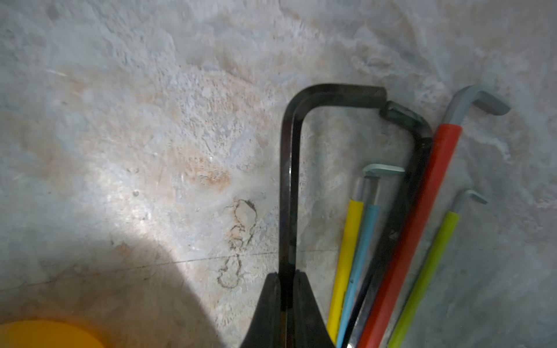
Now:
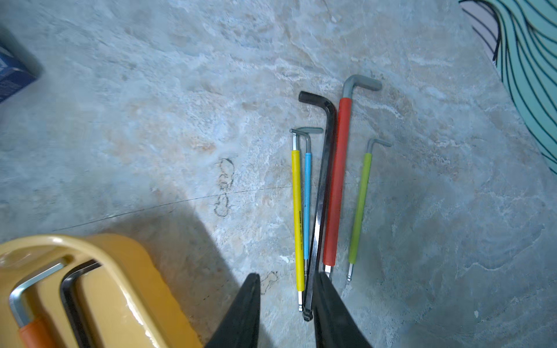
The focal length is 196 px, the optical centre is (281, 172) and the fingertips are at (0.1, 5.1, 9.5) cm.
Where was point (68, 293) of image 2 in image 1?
out of view
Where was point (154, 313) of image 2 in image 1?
out of view
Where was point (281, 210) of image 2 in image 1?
[316, 282]
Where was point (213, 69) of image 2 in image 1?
[241, 28]
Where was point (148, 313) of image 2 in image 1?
out of view
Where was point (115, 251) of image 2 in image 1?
out of view
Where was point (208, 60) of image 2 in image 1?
[235, 5]
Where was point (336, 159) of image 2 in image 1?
[413, 220]
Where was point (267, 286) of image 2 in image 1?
out of view
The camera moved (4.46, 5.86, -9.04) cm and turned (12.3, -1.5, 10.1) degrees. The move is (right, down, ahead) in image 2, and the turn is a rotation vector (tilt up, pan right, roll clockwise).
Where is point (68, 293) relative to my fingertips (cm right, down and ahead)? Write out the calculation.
In image 1: out of view, so can't triangulate
Depth ≈ 16.3 cm
Right of the camera ≈ -17.8 cm
Down from the camera ≈ 9.4 cm
Offset = (right, down, depth) − fingertips = (-17.8, 9.4, 16.3) − (0.1, 5.1, 9.5) = (-17.9, 4.3, 6.8) cm
Between the fingers? no
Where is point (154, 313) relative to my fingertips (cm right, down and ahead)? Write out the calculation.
In image 1: out of view, so can't triangulate
Depth ≈ 13.0 cm
Right of the camera ≈ -8.5 cm
Down from the camera ≈ 8.8 cm
Offset = (right, down, depth) − fingertips = (-8.5, 8.8, 13.0) − (0.1, 5.1, 9.5) = (-8.6, 3.7, 3.5) cm
Between the fingers? no
